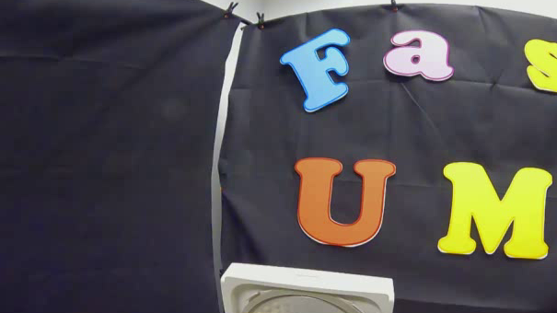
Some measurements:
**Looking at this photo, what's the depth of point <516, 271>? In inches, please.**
Roughly 21.3 in.

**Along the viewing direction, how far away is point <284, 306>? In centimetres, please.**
Roughly 32.6 cm.

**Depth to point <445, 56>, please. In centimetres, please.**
Roughly 77.5 cm.

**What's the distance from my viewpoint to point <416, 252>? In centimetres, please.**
Roughly 70.3 cm.

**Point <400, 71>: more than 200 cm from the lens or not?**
Nope.

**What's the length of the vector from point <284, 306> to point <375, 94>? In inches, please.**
Roughly 29.9 in.

